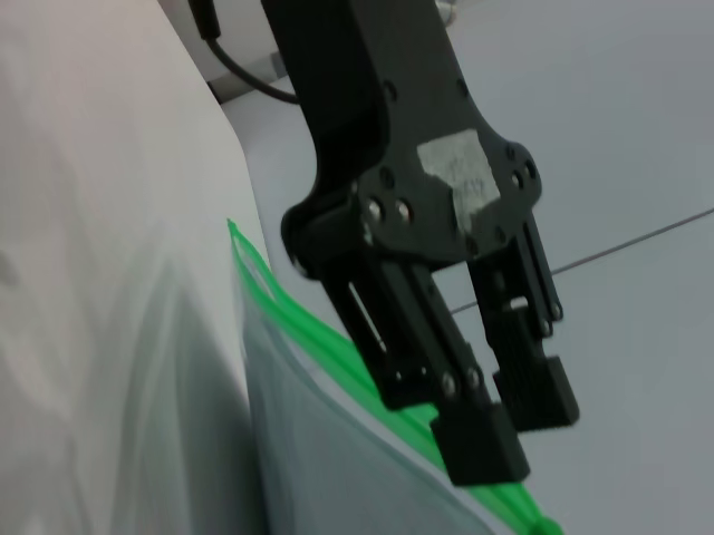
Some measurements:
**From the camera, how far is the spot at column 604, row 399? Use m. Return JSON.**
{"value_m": 0.469}

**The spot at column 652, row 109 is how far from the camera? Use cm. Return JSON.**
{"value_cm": 60.1}

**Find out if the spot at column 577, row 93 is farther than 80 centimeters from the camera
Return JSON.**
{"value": false}

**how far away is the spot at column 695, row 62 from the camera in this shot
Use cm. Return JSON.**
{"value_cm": 61.4}

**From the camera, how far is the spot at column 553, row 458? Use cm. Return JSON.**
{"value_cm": 46.1}

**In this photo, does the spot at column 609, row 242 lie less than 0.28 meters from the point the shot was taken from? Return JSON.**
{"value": false}

